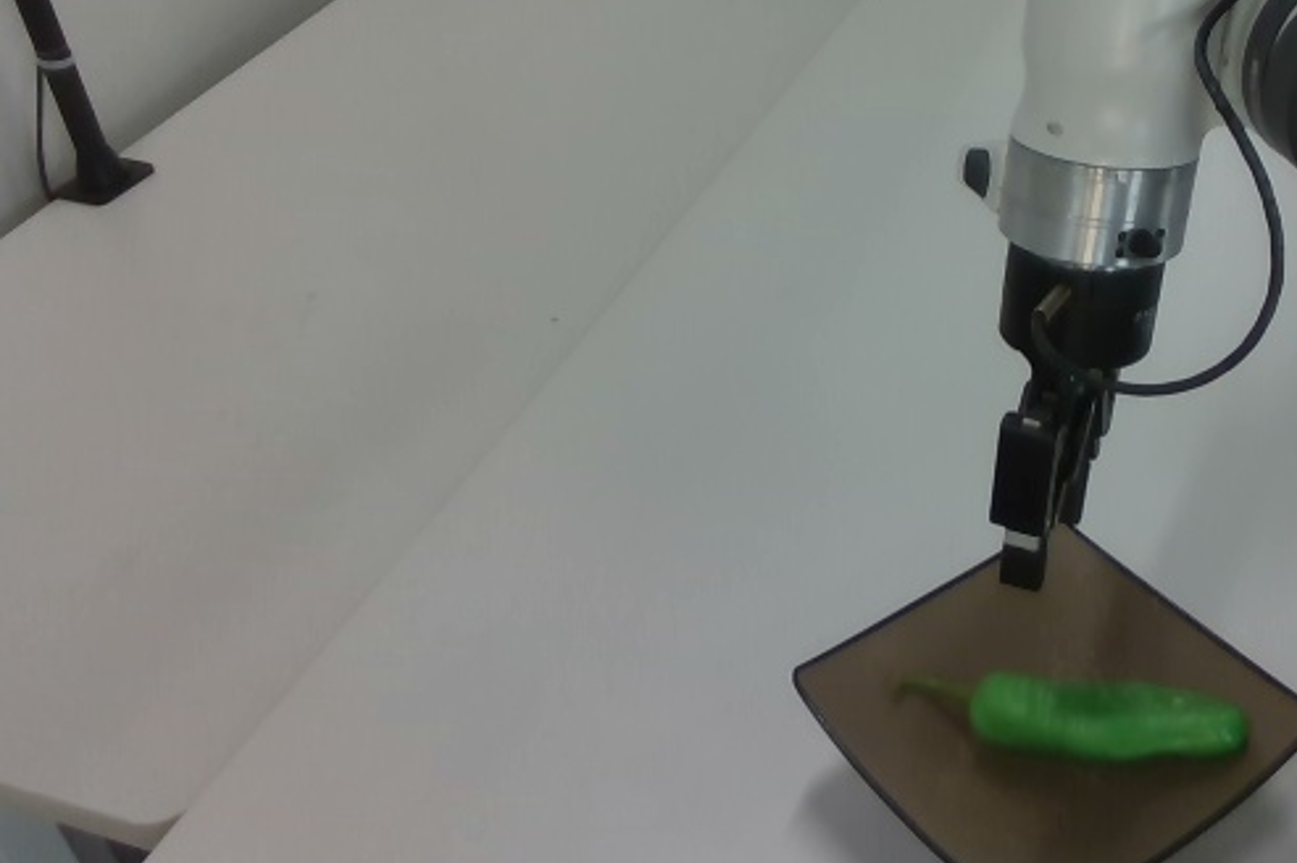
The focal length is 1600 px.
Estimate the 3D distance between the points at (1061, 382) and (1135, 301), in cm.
5.1
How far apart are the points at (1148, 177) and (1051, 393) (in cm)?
11.5
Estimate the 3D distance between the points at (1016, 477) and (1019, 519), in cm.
2.5
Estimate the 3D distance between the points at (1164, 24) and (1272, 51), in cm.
4.5
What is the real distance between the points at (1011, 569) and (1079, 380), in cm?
10.1
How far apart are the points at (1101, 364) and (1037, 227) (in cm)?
7.4
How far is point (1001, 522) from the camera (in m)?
0.757
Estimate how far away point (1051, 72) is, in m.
0.697
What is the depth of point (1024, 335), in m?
0.751
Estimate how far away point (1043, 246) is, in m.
0.722
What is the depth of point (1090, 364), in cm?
74.4
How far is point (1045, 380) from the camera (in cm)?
75.1
